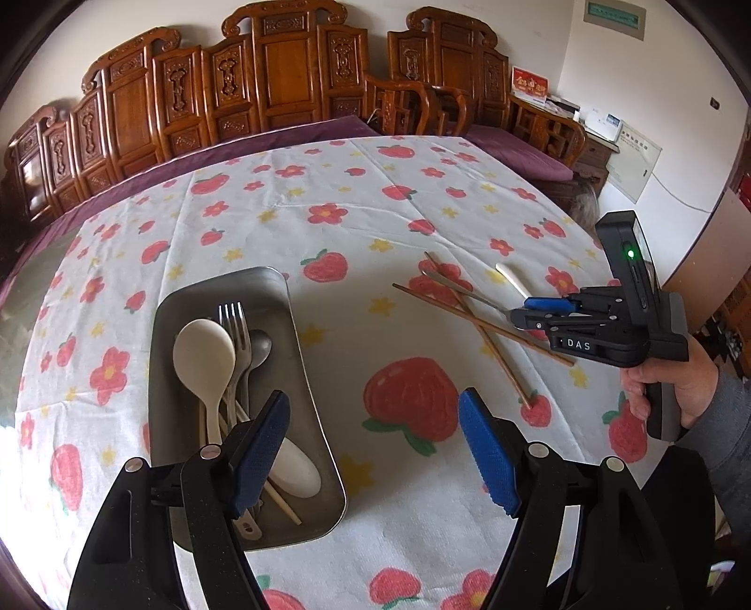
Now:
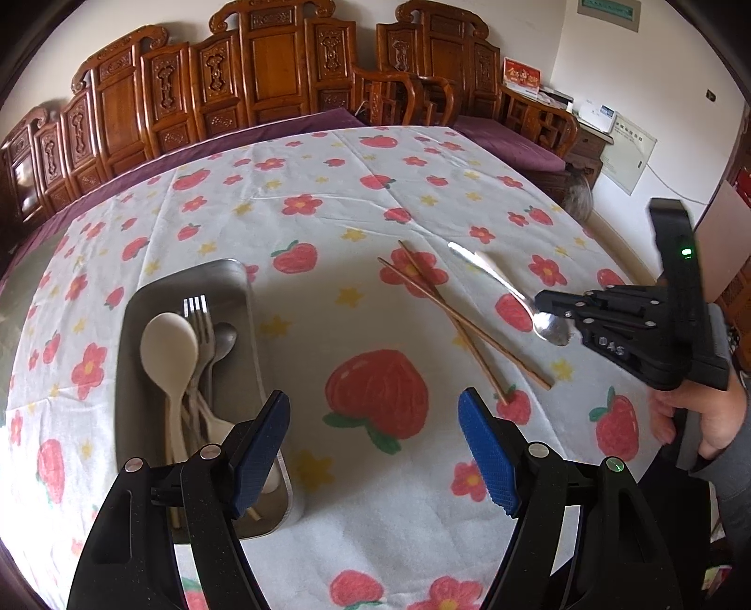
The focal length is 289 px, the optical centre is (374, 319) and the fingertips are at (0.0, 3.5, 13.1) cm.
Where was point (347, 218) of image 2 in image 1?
[373, 229]
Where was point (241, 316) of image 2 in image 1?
[276, 324]
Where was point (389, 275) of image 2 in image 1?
[418, 285]
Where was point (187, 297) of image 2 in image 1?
[221, 304]
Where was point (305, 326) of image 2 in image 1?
[341, 335]
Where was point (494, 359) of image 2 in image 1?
[518, 367]
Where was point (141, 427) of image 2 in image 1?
[174, 434]
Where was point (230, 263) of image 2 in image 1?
[267, 270]
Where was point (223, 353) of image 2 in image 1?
[259, 360]
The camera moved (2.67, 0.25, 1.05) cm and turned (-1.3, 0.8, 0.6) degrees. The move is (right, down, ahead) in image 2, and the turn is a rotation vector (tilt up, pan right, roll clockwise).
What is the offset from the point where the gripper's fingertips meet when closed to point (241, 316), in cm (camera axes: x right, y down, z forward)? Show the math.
Same point in image 1: (276, 324)
Lens distortion: too large to triangulate
Depth by eye: about 24.8 cm
Right of the camera: about -12.4 cm
Down from the camera: about -0.3 cm
From the fingertips = (right, down, depth) - fingertips = (-12.4, -0.3, 24.8) - (0.0, 3.5, 13.1) = (-12.4, -3.8, 11.7) cm
Is that point where the fingertips would close? no
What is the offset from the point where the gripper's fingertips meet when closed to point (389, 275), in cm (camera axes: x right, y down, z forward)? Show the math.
Same point in image 1: (418, 285)
Lens distortion: small
Corrected for the turn = (418, 285) rotated by (1.3, -0.8, -0.6) degrees = (414, 278)
Parallax in x = 414 - 389 = 25 px
Pixels from centre = 414 - 374 = 40 px
Depth = (focal length * move right - pixels from centre * move ahead) / parallax = (289 * 2.67 - 40 * 1.05) / 25 = (771.63 - 42) / 25 = 729.63 / 25 = 29.2 cm
Right of the camera = (x - centre x) * depth / focal length = (389 - 374) * 29.2 / 289 = 1.5 cm
Down from the camera = (y - centre y) * depth / focal length = (275 - 319) * 29.2 / 289 = -4.4 cm
From the fingertips = (right, down, depth) - fingertips = (1.5, -4.4, 29.2) - (0.0, 3.5, 13.1) = (1.5, -7.9, 16.1) cm
Is that point where the fingertips would close? no
